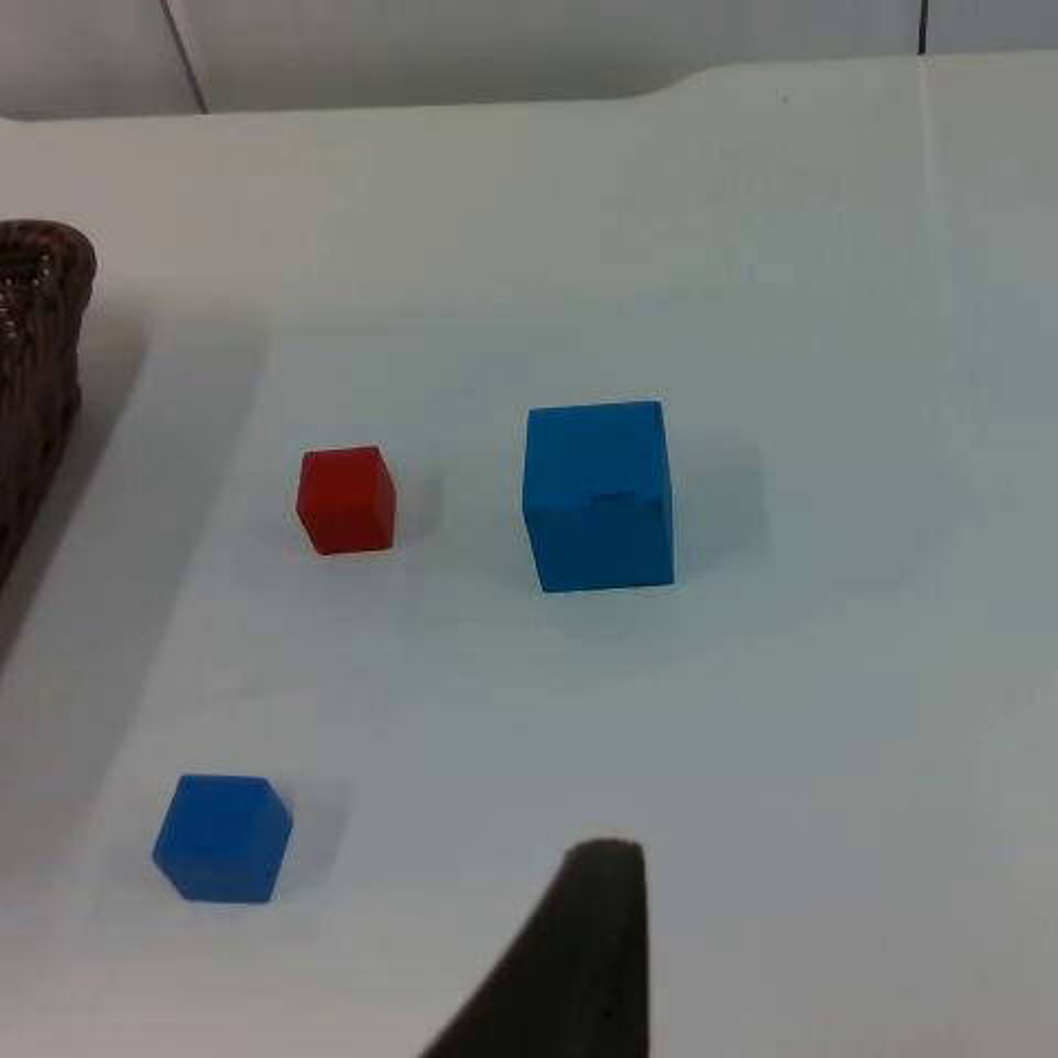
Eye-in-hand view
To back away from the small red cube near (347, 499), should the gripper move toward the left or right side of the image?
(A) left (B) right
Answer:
B
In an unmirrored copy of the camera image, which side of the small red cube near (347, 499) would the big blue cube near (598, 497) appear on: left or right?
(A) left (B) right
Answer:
B
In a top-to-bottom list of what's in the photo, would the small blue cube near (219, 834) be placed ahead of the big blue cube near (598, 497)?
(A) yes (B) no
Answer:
B
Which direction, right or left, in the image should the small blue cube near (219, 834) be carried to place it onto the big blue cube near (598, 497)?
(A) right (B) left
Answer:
A
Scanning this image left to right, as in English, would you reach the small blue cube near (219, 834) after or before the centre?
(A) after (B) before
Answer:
B
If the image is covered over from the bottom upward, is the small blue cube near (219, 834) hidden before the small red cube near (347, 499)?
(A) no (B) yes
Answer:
B
